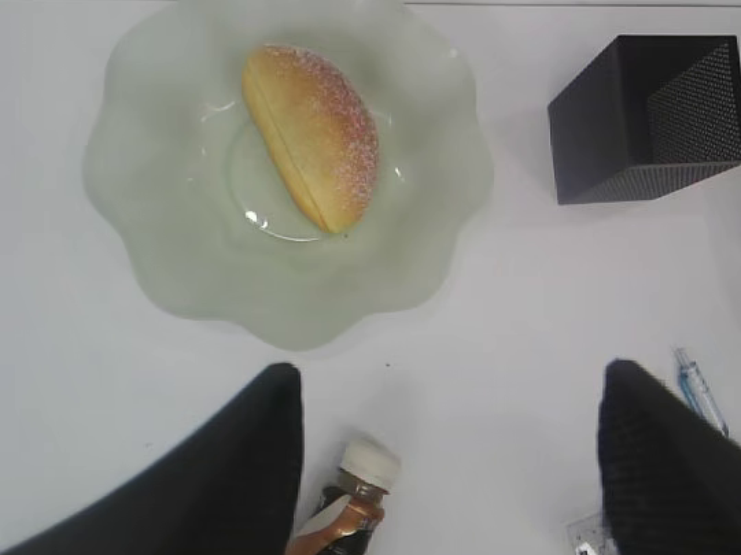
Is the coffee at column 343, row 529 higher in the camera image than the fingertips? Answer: Nope.
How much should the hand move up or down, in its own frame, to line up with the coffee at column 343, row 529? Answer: Down by 202 mm.
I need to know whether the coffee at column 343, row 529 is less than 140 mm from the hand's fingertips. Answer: Nope.
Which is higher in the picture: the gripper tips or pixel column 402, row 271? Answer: Pixel column 402, row 271.
